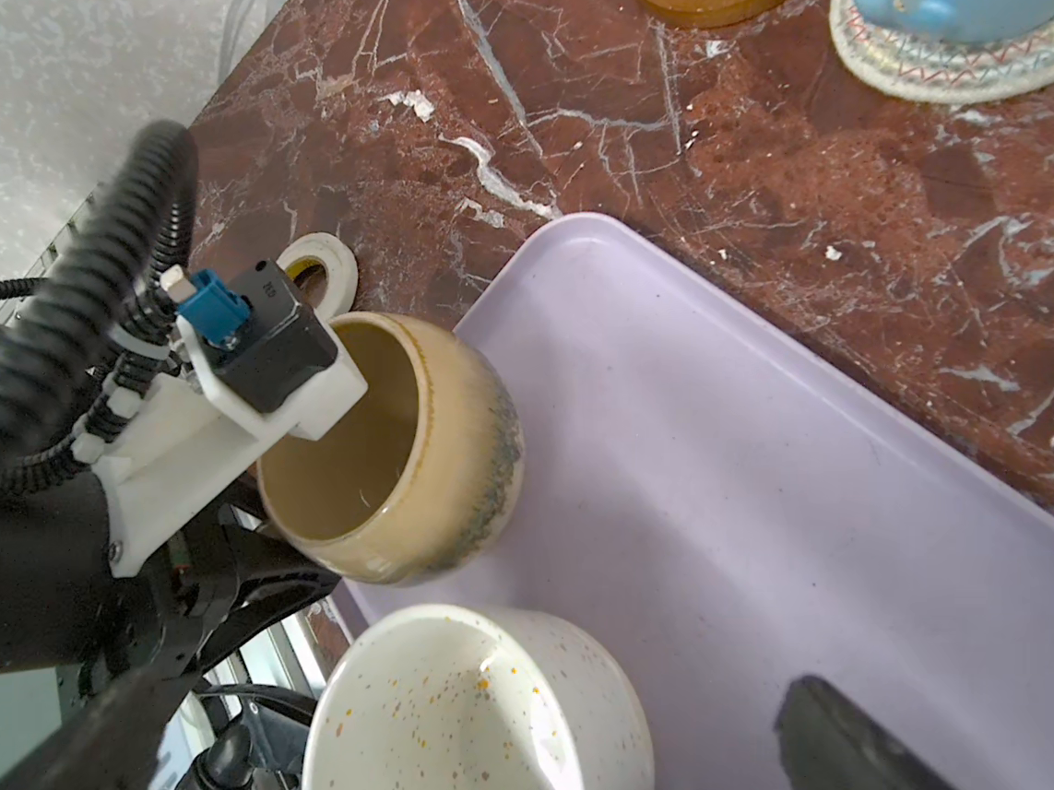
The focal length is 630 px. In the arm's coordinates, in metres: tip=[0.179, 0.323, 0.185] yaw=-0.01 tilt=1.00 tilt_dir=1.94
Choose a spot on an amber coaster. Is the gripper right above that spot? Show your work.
Amber coaster: pixel (720, 2)
Going straight down, the gripper lands at: (687, 672)
Gap right in the image ~ 0.062 m
Gap up in the image ~ 0.281 m
Image right, in the arm's axes = (cos(yaw), sin(yaw)) = (cos(-0.01), sin(-0.01)) = (1.000, -0.010)
Image up, in the arm's axes = (-sin(yaw), cos(yaw)) = (0.010, 1.000)
Move = gap right * image right + gap up * image up = 0.062 * (1.000, -0.010) + 0.281 * (0.010, 1.000) = (0.065, 0.280) m
Goal = tip + move = (0.179, 0.323) + (0.065, 0.280) = (0.244, 0.603) m
Length of the move = sqrt(0.065**2 + 0.280**2) = 0.287 m
Lined up (within 0.02 m)? 0.287 >= 0.02, so no
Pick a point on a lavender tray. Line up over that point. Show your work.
Lavender tray: pixel (752, 528)
Going straight down, the gripper lands at: (687, 672)
Gap right in the image ~ 0.032 m
Gap up in the image ~ 0.045 m
Image right, in the arm's axes = (cos(yaw), sin(yaw)) = (cos(-0.01), sin(-0.01)) = (1.000, -0.010)
Image up, in the arm's axes = (-sin(yaw), cos(yaw)) = (0.010, 1.000)
Move = gap right * image right + gap up * image up = 0.032 * (1.000, -0.010) + 0.045 * (0.010, 1.000) = (0.032, 0.045) m
Goal = tip + move = (0.179, 0.323) + (0.032, 0.045) = (0.211, 0.368) m
Length of the move = sqrt(0.032**2 + 0.045**2) = 0.055 m
Lined up before moving (within 0.02 m)? 0.055 >= 0.02, so no
